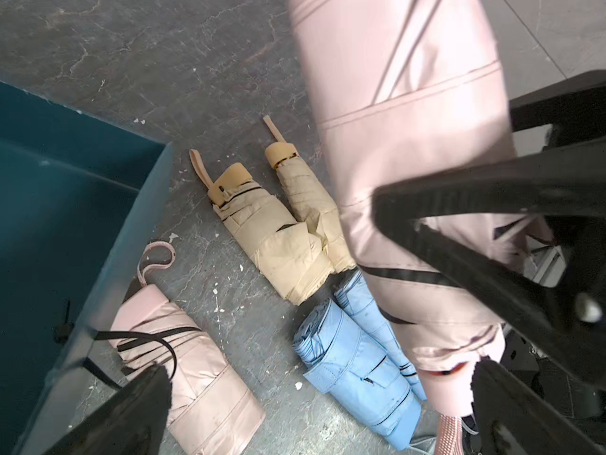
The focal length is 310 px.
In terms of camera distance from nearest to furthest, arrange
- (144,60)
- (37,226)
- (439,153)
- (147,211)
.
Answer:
1. (439,153)
2. (147,211)
3. (37,226)
4. (144,60)

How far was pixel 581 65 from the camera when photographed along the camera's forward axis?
45.3cm

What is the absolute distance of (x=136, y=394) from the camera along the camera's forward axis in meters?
0.086

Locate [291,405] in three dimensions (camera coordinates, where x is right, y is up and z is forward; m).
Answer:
(-0.011, -0.175, 0.344)

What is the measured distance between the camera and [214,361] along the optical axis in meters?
0.301

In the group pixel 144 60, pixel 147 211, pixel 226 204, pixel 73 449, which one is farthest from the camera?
pixel 144 60

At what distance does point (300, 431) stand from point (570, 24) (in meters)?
0.651

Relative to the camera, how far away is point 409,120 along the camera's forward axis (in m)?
0.088

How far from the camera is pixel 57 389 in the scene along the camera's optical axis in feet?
0.396

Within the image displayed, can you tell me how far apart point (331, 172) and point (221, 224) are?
292 millimetres

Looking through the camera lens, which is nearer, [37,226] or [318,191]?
[37,226]

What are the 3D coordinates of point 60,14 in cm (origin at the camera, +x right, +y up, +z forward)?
(-30.2, 25.0, 39.4)

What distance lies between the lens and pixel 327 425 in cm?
34.9

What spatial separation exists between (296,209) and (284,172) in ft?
0.158

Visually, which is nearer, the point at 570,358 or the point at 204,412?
the point at 570,358

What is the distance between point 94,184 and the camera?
0.203 m

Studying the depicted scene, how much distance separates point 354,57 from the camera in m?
0.087

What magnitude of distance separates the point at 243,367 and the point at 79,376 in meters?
0.210

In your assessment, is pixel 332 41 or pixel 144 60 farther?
pixel 144 60

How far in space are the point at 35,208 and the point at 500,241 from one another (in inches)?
9.37

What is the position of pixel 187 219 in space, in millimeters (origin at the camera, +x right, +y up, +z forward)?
(-131, 10, 368)

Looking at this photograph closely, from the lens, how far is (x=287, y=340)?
0.363 m

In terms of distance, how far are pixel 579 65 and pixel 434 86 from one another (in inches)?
22.93
